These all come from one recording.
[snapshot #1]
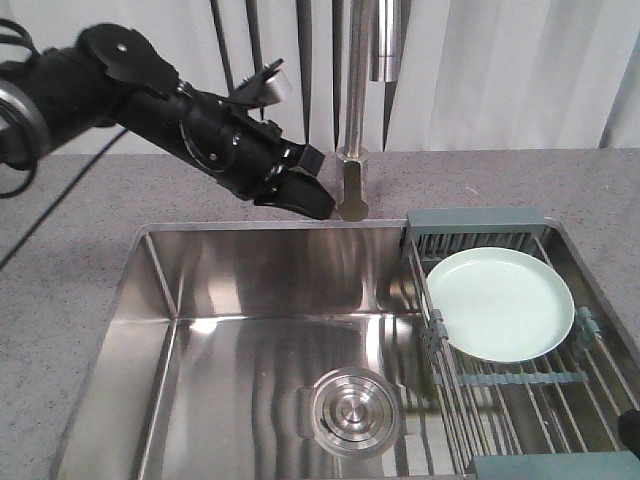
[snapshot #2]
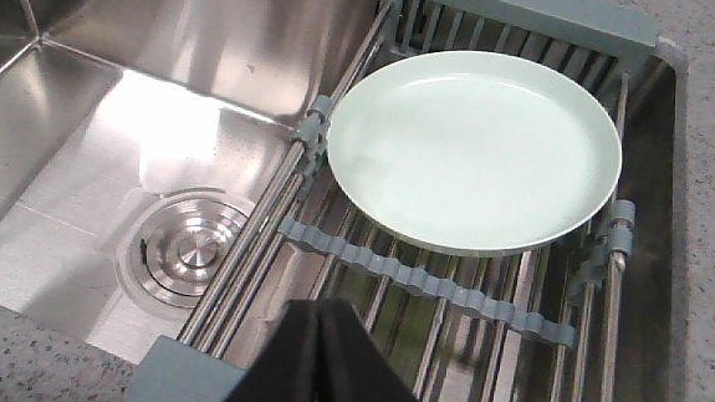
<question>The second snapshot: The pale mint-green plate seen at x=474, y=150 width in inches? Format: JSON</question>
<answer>{"value_in": 6.9}</answer>
